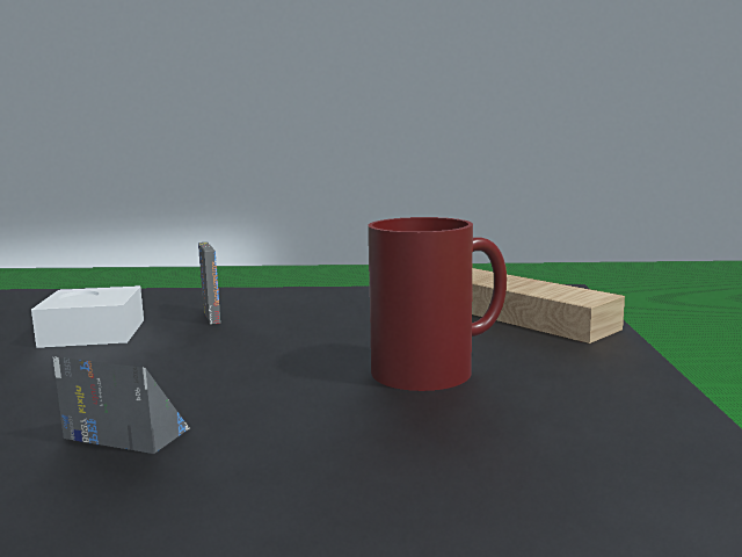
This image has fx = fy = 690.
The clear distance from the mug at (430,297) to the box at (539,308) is 2.8in.
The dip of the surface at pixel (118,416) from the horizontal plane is 90 degrees.
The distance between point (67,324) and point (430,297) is 12.3in.
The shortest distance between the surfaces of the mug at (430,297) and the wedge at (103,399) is 5.2in.
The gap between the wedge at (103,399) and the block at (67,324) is 6.0in.
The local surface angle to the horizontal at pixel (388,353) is 90 degrees.
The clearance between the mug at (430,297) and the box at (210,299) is 7.1in.
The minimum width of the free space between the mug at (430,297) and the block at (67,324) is 8.5in.
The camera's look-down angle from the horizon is 13 degrees.
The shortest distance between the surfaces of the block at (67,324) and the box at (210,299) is 2.2in.
